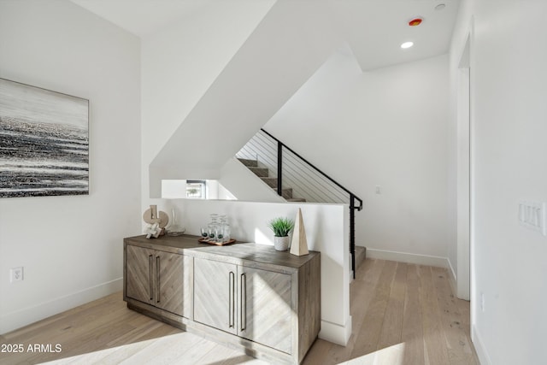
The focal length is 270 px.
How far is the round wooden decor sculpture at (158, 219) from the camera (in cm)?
270.8
